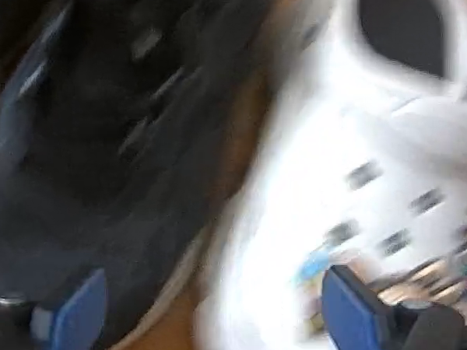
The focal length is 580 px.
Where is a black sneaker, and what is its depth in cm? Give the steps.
Pixel: (93, 164)
Endpoints: (29, 50), (225, 126)
Apparent size = √((225 − 29)² + (126 − 50)²) = 210 px
Actual size ≈ 8.7 cm
Depth = focal length × actual size ÷ apparent size = 580 × 8.7 ÷ 210 = 24.0 cm
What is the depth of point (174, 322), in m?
0.248
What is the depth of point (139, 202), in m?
0.227
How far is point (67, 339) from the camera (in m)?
0.097
